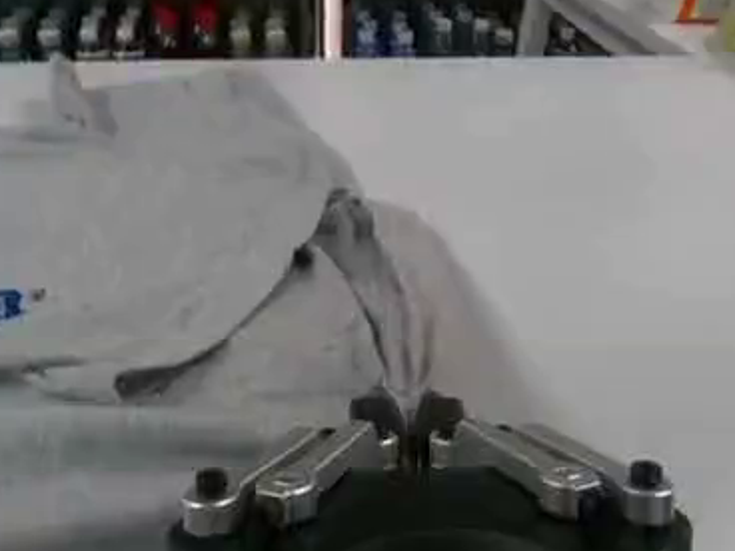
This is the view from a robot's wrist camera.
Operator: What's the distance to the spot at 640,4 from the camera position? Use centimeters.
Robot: From the viewpoint of this photo, the spot at 640,4 is 84.6 cm away.
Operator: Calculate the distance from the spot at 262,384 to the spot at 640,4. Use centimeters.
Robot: The segment joining the spot at 262,384 and the spot at 640,4 has a length of 81.1 cm.
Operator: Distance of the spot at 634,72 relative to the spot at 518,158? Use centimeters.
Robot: The direct distance between the spot at 518,158 and the spot at 634,72 works out to 24.1 cm.
